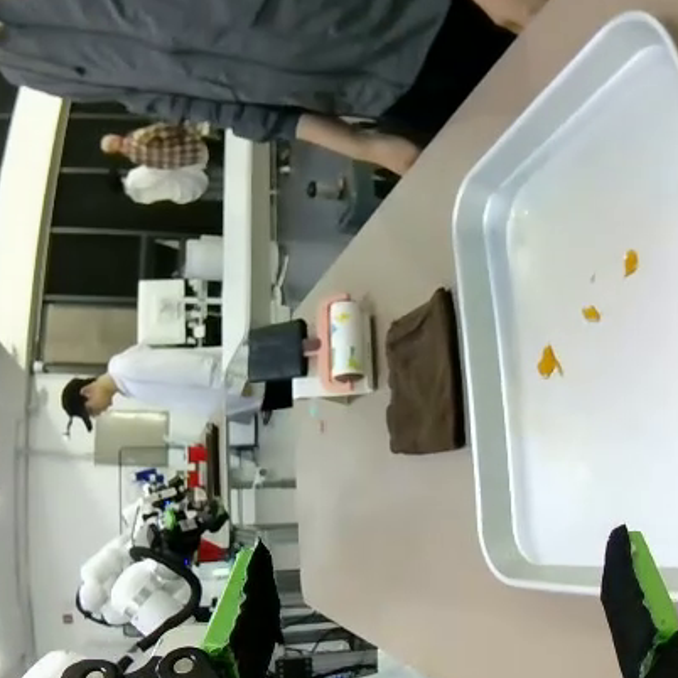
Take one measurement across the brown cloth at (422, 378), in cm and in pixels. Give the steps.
True span ≈ 15.9 cm
Edge pixels: (417, 307), (428, 452)
Span in pixels = √((428 − 417)² + (452 − 307)²) = 145 px
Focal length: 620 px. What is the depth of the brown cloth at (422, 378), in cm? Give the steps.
Distance from the camera = focal length × true span / span in pixels = 620 × 15.9 / 145 = 68.0 cm
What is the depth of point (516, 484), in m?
0.483
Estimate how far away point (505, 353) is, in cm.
50.9
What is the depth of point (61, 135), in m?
6.709
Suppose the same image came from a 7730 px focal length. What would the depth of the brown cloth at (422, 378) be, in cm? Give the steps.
Distance from the camera = focal length × true span / span in pixels = 7730 × 15.9 / 145 = 847.6 cm
